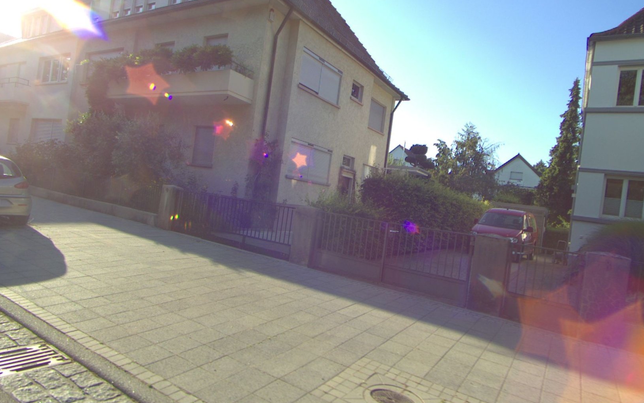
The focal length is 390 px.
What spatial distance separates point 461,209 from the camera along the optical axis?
14.8 m

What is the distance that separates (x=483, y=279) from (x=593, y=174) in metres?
8.14

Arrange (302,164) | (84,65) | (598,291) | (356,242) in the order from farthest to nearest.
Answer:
(84,65), (302,164), (356,242), (598,291)

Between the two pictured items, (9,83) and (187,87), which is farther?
(9,83)

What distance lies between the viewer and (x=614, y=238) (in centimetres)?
680

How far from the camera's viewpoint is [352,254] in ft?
27.7

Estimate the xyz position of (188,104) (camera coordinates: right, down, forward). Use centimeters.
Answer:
(-476, -334, 1416)

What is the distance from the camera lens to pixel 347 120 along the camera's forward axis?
54.4ft

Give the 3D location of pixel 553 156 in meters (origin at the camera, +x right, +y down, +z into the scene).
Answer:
(22.32, -4.15, 36.89)

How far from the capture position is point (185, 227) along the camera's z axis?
10.4 meters

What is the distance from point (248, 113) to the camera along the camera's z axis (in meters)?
12.8

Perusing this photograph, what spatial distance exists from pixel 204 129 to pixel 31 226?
22.2 ft

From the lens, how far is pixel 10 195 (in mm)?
7674

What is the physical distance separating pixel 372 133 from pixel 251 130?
8380mm

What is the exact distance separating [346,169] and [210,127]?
5.96 metres

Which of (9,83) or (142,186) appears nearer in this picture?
(142,186)

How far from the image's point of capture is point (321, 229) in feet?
25.2

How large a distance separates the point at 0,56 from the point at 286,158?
21.9 m

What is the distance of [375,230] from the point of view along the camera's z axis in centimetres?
891

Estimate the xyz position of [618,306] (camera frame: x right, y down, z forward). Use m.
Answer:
(3.77, 1.29, 4.82)

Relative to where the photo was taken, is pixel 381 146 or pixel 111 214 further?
pixel 381 146

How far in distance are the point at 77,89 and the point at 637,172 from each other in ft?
73.0

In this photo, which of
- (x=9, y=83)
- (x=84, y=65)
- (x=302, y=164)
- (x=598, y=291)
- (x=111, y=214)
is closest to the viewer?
(x=598, y=291)
